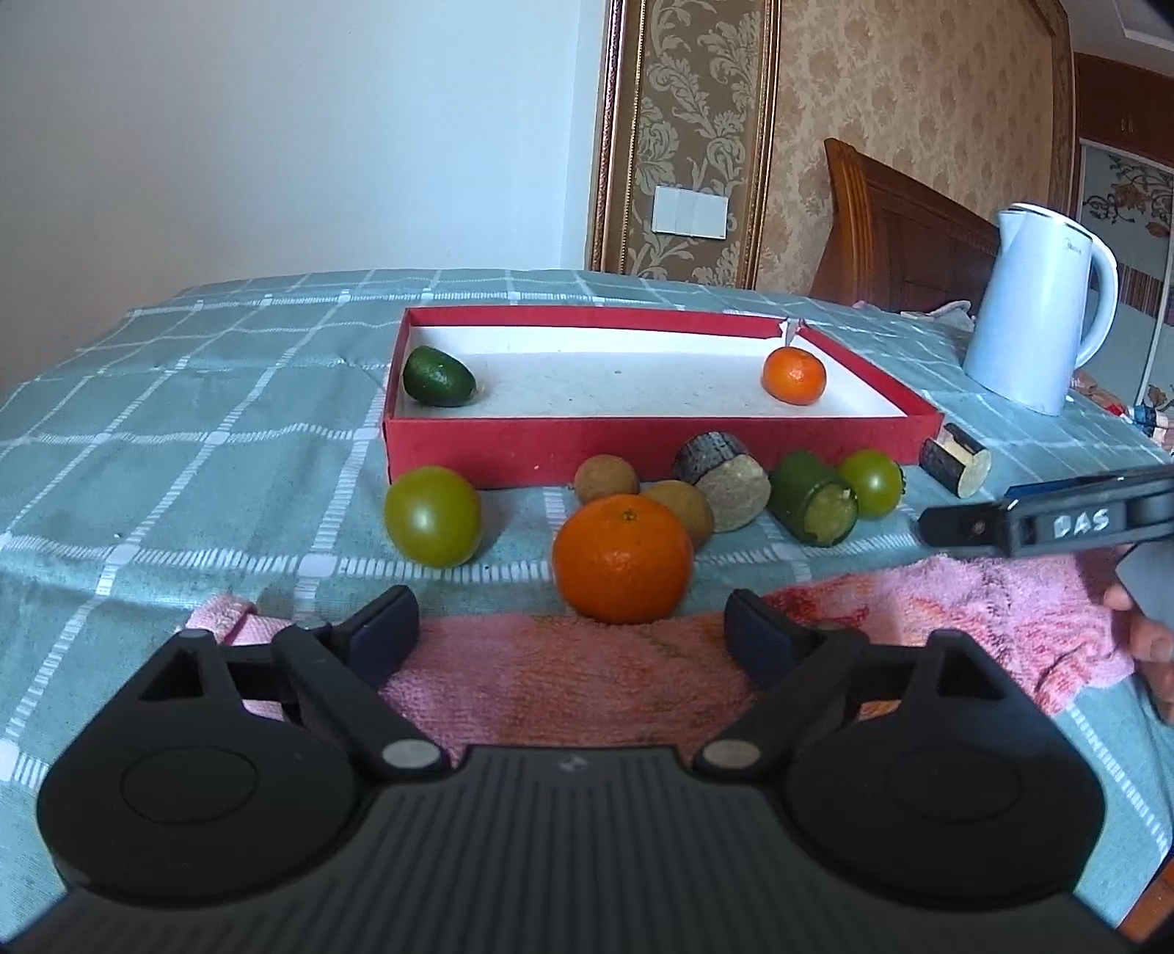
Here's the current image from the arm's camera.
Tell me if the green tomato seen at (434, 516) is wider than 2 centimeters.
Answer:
Yep.
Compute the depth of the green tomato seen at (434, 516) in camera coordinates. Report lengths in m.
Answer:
Approx. 0.171 meters.
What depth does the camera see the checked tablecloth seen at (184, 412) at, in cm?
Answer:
Approx. 27.5 centimeters.
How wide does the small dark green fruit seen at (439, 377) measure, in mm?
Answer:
Approx. 41 millimeters.
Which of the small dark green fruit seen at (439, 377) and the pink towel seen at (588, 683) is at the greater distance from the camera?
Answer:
The small dark green fruit.
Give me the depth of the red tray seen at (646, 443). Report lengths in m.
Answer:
Approx. 0.231 meters.
